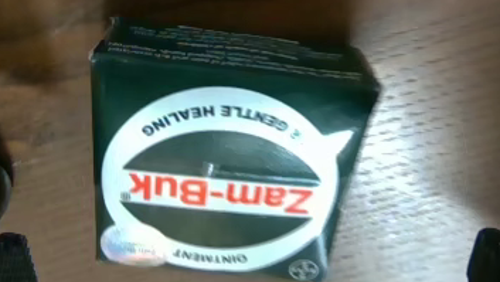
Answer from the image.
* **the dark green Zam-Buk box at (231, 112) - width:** 5.9 cm
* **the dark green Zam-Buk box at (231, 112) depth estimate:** 9.9 cm
